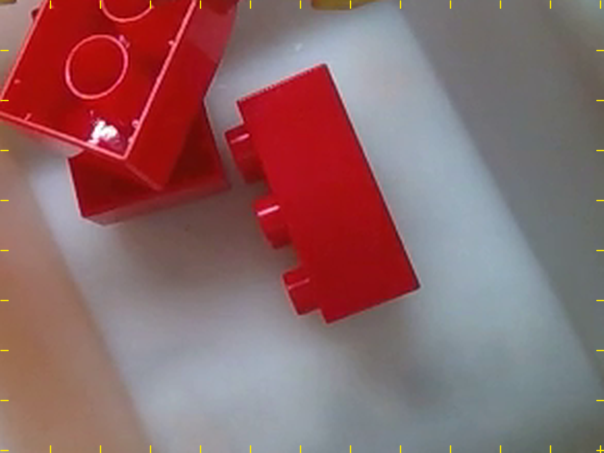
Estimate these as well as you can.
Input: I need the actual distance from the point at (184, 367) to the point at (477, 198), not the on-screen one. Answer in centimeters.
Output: About 8cm.
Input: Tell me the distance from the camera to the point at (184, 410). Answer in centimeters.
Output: About 19cm.
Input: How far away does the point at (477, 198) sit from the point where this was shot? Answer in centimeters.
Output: About 19cm.
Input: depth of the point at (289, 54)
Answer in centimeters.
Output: About 19cm.
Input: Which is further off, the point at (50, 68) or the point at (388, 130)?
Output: The point at (388, 130).
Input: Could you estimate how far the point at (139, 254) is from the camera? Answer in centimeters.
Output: About 19cm.
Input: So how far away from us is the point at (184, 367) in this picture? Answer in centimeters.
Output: About 19cm.
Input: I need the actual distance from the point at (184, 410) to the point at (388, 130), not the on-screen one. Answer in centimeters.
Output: About 8cm.
